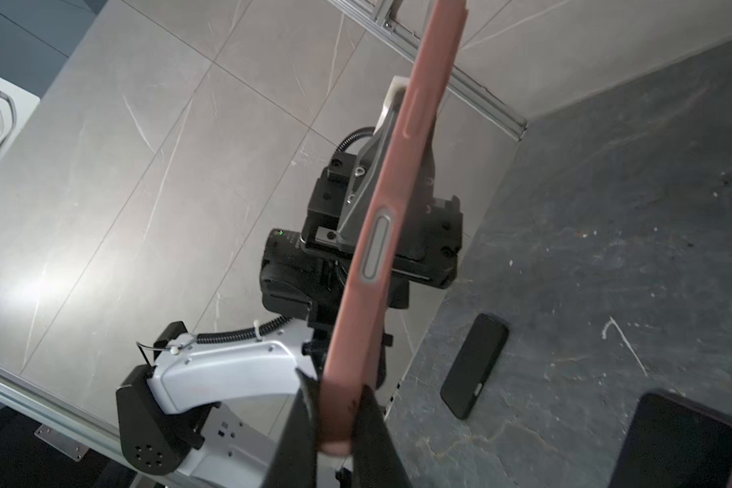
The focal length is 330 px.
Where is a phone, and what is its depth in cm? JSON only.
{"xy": [481, 349], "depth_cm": 52.1}
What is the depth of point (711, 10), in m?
0.431
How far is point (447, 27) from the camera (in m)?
0.110
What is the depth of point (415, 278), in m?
0.205
